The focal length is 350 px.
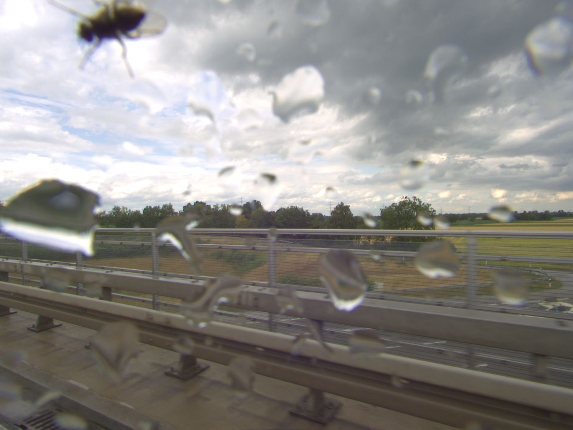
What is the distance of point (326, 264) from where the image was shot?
7060 cm

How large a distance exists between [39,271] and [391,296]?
40876mm

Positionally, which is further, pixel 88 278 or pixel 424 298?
pixel 424 298

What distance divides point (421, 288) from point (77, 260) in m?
42.4

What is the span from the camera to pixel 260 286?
44226mm

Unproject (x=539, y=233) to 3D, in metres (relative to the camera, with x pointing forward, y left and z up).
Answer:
(2.74, -1.91, -0.14)

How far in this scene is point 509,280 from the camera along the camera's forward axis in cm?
282

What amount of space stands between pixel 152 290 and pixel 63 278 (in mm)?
44376

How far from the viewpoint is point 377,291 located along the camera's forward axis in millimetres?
45743

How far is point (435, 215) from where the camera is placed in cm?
7824

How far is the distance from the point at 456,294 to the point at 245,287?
977 inches

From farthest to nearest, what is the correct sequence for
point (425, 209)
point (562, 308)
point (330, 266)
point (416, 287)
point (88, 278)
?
point (425, 209), point (330, 266), point (416, 287), point (562, 308), point (88, 278)

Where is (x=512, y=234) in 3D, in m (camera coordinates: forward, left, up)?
(2.84, -1.77, -0.15)

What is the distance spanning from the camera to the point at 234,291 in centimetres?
4354

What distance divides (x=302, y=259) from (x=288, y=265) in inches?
211

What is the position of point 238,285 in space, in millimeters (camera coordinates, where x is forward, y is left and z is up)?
(51211, 7067, -9887)

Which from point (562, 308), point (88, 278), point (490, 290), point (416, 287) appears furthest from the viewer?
point (416, 287)

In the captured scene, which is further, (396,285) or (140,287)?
(396,285)

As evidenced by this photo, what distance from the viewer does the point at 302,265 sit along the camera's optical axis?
2758 inches

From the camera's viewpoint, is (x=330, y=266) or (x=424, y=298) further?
(x=330, y=266)

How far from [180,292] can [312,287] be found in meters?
16.0

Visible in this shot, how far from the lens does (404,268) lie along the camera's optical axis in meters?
66.6

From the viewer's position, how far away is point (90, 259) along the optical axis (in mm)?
5646
